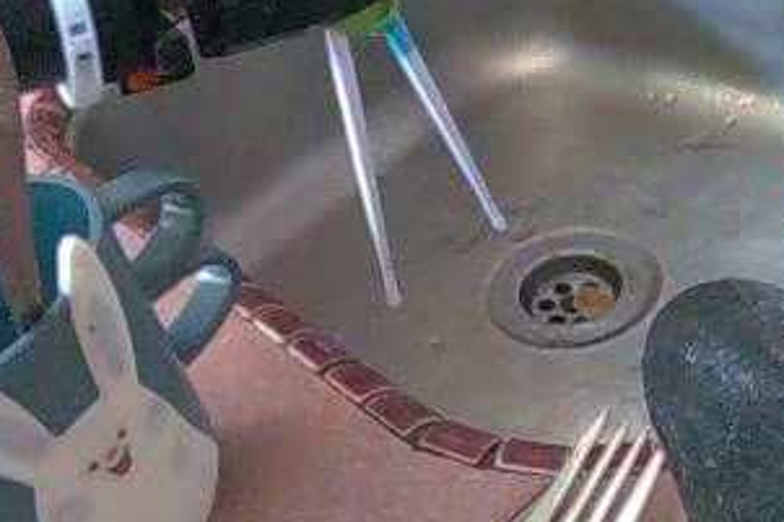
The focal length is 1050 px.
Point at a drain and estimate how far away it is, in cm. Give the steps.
Location: (567, 292)
Opposite edges: (489, 289), (658, 289)
Span in the image = 658 - 489 = 169 px
Physical span ≈ 8.3 cm
Distance = focal length · physical span / span in the image = 1050 · 8.3 / 169 = 51.6 cm
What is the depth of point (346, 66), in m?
0.432
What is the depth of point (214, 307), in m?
0.300
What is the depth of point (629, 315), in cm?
50.3
